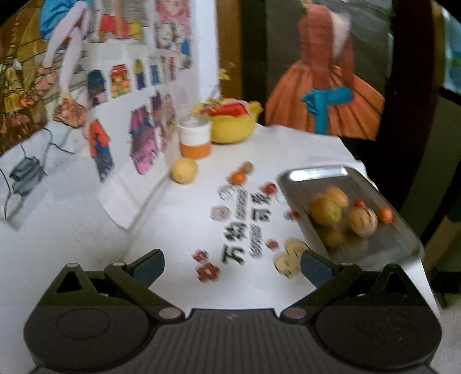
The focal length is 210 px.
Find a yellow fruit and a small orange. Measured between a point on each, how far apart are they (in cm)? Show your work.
Yellow fruit: pixel (184, 170), depth: about 43.8 cm
Small orange: pixel (237, 177), depth: about 44.6 cm
Gap in the image plane: about 11.2 cm
Depth gap = 44.6 - 43.8 = 0.8 cm
Straight-line distance = sqrt(gap in the image plane^2 + depth gap^2) = sqrt(11.2^2 + 0.8^2) = 11.2 cm
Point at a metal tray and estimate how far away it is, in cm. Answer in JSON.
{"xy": [394, 243], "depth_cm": 29.5}
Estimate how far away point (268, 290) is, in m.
0.259
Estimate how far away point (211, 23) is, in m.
0.543
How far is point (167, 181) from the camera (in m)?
0.464
